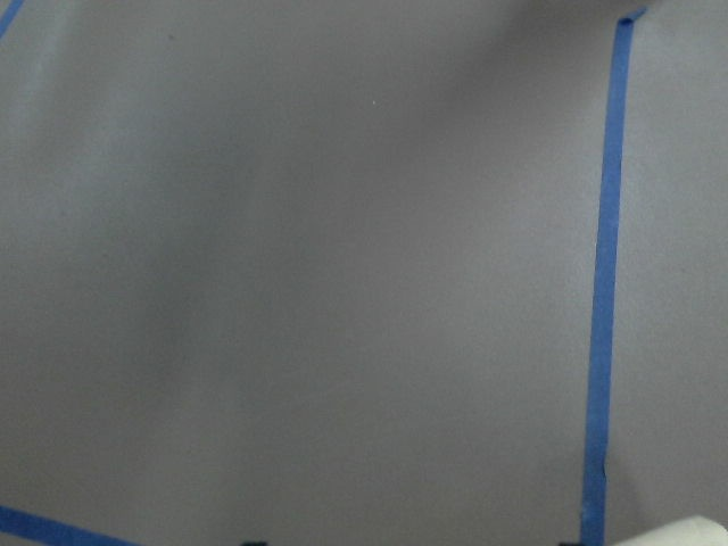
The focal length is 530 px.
What's the range from the camera to pixel 639,98? Roughly is fine. Close to 30 centimetres.
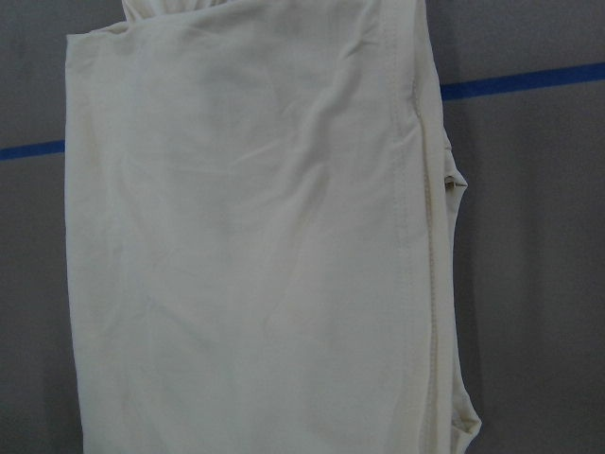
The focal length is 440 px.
What's the range from the camera to pixel 461,125? Roughly is fine. Close to 28 centimetres.
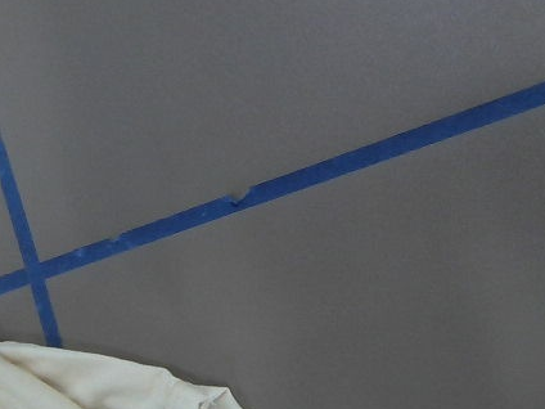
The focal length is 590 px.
What's the range from the camera to pixel 111,407? Roughly is fine. Close to 32 centimetres.
